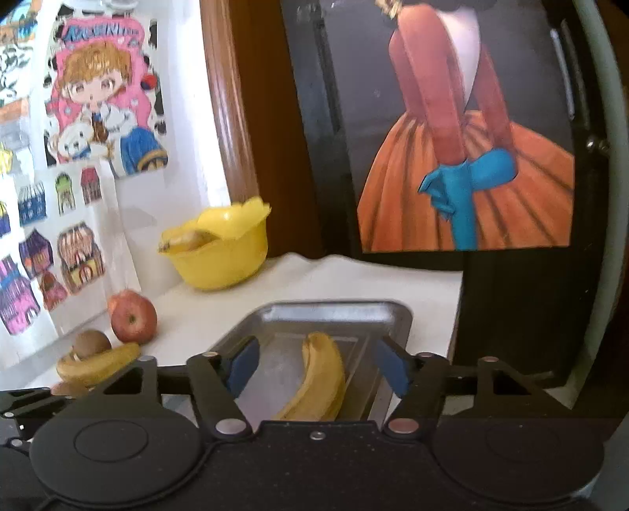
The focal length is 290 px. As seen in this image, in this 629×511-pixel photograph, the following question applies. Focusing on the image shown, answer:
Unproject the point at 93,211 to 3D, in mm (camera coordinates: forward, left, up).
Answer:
(388, 382, 103)

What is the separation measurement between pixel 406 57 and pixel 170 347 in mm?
758

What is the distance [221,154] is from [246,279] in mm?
270

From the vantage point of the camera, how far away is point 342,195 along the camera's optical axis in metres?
0.740

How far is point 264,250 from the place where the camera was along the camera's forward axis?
50.6 cm

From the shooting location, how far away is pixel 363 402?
21.4 centimetres

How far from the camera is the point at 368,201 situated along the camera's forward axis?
72.5cm

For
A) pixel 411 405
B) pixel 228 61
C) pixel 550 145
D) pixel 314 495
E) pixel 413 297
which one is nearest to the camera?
pixel 314 495

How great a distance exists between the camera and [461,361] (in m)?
0.841

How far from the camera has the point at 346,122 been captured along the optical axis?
655 mm

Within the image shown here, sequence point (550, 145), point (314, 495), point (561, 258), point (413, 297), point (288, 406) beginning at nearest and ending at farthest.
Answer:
point (314, 495) → point (288, 406) → point (413, 297) → point (550, 145) → point (561, 258)

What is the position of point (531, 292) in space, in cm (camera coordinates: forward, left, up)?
(67.7, -61.4, -5.9)

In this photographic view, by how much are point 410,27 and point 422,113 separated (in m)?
0.237

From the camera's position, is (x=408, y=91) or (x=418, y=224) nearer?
(x=408, y=91)

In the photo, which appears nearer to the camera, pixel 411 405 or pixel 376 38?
pixel 411 405

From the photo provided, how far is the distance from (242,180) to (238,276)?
0.210m

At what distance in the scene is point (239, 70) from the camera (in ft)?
1.564

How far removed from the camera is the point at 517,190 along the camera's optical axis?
23.16 inches

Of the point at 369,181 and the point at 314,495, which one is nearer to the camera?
the point at 314,495

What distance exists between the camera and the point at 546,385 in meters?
0.754

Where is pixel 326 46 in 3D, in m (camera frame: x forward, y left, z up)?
(0.578, -0.024, 0.562)

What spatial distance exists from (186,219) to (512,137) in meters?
0.778

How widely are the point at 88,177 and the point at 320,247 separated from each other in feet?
1.953
